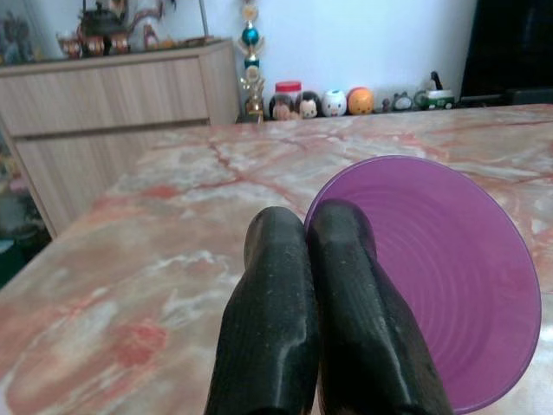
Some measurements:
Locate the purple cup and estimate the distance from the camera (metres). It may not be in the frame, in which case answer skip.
[450, 276], 0.127 metres
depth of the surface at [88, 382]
0.239 metres.
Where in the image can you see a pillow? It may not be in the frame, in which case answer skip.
skip
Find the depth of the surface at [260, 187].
0.499 metres.
